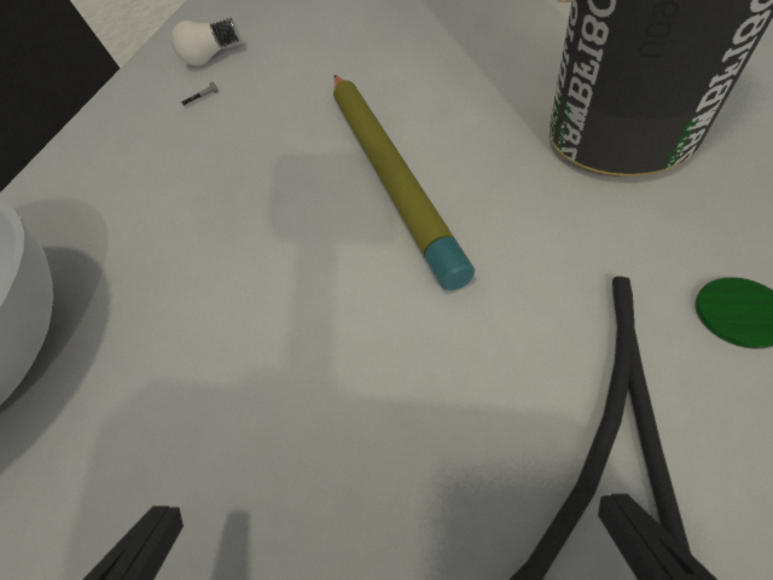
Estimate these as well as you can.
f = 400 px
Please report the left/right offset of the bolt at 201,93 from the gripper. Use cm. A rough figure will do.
left 11
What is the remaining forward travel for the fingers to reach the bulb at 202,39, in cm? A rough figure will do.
21
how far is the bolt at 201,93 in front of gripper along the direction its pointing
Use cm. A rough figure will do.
19
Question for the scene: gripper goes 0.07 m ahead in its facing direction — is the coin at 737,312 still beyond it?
no
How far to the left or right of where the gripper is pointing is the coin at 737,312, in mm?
right 97
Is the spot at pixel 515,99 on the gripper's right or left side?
right
